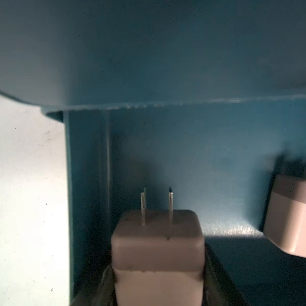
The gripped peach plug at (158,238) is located 1 in from the end effector's fingertips.
